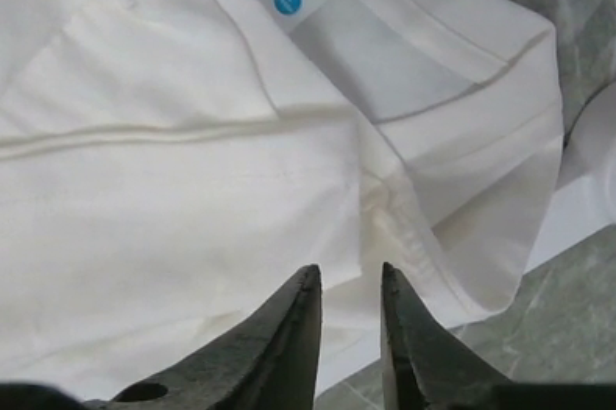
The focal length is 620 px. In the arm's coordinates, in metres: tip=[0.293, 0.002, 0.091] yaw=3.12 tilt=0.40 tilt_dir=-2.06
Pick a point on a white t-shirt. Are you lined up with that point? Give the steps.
White t-shirt: at (111, 147)
Where the gripper would land: (320, 160)
Offset right in the picture ≈ -0.068 m
Offset up in the picture ≈ 0.008 m
Picture right, in the arm's axes = (cos(yaw), sin(yaw)) = (cos(3.12), sin(3.12)) = (-1.000, 0.022)
Picture up, in the arm's axes = (-sin(yaw), cos(yaw)) = (-0.022, -1.000)
Move = offset right × picture right + offset up × picture up = -0.068 × (-1.000, 0.022) + 0.008 × (-0.022, -1.000) = (0.068, -0.009) m
Target = tip + move = (0.293, 0.002) + (0.068, -0.009) = (0.361, -0.007) m
Distance to move = √(0.068² + (-0.009)²) = 0.069 m
Lined up (within 0.02 m)? 0.069 ≥ 0.02, so no
